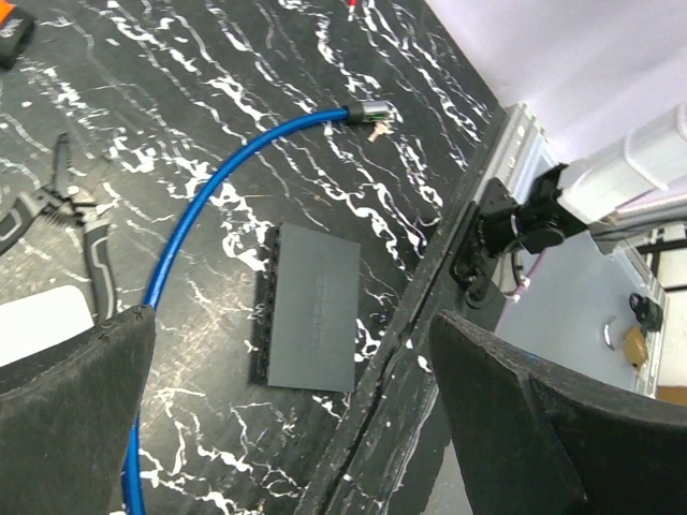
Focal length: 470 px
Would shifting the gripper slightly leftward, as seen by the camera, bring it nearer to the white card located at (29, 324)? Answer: yes
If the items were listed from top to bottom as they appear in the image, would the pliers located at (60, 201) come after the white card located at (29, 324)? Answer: no
